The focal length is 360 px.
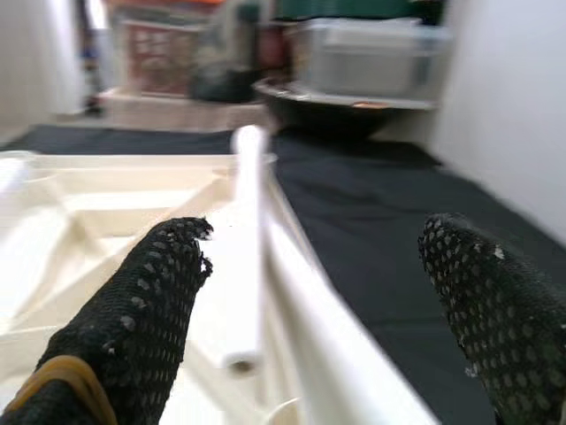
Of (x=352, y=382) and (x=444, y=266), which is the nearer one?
(x=444, y=266)

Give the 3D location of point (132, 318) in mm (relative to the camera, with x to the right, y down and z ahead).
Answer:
(-27, 20, 63)

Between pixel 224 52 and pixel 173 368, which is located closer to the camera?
pixel 173 368

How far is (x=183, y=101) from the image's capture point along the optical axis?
3.483ft

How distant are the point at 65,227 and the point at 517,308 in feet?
1.27

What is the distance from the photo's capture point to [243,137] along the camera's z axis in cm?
50.5

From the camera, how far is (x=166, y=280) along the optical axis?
0.07m

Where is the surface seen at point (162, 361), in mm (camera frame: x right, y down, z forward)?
(-24, 30, 69)

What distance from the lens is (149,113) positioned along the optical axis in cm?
106.1

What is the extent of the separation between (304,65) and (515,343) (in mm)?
817

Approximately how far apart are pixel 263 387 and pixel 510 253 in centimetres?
17.2

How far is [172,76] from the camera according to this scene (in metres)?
1.05

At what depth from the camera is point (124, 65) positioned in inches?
40.56

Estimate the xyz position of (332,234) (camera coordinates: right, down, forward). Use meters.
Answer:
(0.054, 0.032, 0.434)

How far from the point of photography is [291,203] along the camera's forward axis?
0.50 meters

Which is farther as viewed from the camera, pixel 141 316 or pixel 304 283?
pixel 304 283

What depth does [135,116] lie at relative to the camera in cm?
105.7

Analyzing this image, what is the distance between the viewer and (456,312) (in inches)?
3.31

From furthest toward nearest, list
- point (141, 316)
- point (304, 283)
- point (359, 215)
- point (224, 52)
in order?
1. point (224, 52)
2. point (359, 215)
3. point (304, 283)
4. point (141, 316)

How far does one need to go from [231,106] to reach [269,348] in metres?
0.94

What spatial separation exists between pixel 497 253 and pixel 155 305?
2.76 inches

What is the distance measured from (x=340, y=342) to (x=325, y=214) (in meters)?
0.27

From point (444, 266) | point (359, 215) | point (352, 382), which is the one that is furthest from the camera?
point (359, 215)
